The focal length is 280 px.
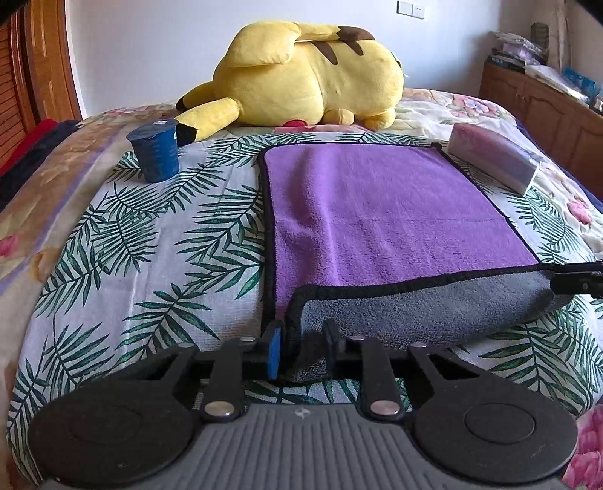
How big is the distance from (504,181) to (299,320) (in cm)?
38.4

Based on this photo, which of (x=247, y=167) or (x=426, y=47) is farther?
(x=426, y=47)

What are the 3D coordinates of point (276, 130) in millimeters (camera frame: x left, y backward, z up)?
(48, -436, 219)

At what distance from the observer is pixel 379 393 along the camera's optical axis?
2.56 inches

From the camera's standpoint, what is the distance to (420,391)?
2.94 inches

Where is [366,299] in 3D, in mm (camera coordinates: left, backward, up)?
(-39, -170, -24)

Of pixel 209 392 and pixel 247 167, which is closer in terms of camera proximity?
pixel 209 392

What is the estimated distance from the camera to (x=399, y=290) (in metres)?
0.180

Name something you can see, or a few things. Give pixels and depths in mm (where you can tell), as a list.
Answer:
- yellow plush toy (302, 72): 409 mm
- blue cup (155, 151): 268 mm
- purple towel (377, 211): 251 mm
- wooden cabinet (547, 109)

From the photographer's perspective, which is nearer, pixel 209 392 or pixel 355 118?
pixel 209 392

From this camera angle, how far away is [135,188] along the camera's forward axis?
287mm

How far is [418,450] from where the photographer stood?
0.044 metres

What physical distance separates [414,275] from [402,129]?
1.419 feet

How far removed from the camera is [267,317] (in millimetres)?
170

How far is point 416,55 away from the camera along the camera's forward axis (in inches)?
45.22

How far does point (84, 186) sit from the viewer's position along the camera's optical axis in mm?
311

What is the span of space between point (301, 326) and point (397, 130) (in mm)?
507

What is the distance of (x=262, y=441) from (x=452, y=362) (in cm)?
6.4
